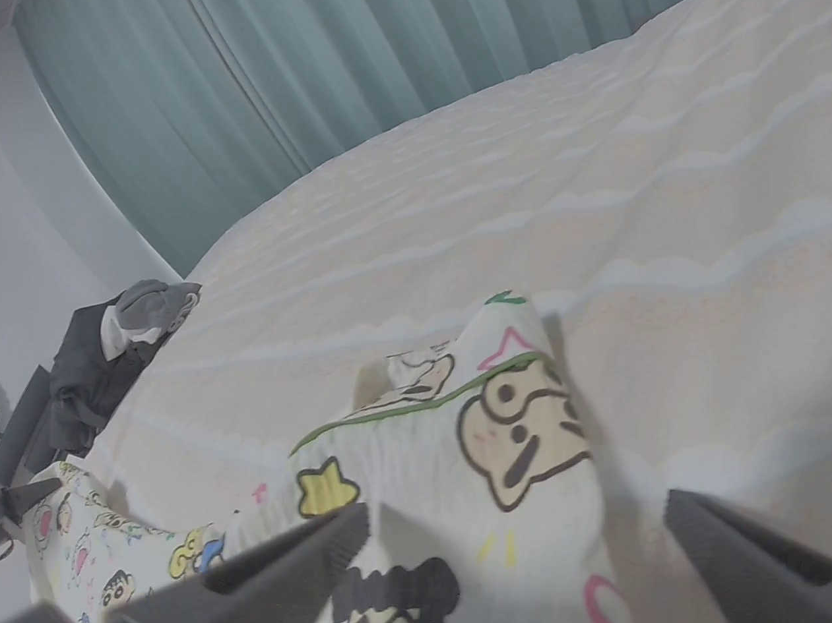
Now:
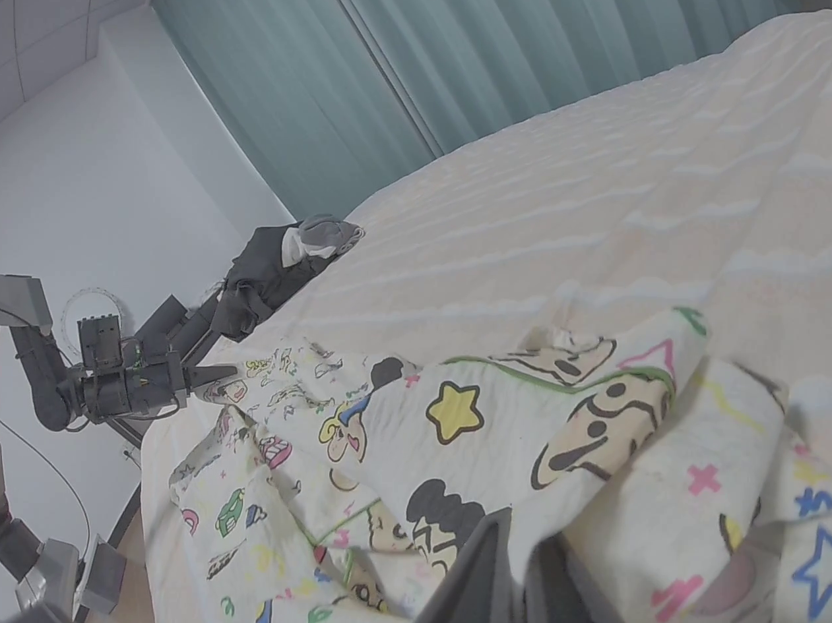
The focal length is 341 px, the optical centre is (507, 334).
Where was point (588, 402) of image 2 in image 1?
moved
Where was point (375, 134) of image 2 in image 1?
[235, 156]
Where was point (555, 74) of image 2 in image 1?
[433, 77]
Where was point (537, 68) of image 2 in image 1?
[411, 68]
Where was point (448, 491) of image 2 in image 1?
moved
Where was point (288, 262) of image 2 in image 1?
[111, 353]
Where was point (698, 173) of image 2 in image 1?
[667, 277]
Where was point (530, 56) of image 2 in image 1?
[402, 55]
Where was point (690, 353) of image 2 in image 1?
moved
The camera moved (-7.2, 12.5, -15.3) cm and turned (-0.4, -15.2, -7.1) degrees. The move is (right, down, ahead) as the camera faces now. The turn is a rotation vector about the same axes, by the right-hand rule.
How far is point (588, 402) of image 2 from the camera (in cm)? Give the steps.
Same point in image 1: it moved, so can't triangulate
Depth ≈ 9.0 cm
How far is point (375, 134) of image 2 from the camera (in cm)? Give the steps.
Same point in image 1: (235, 156)
Lens distortion: too large to triangulate
Depth ≈ 162.0 cm
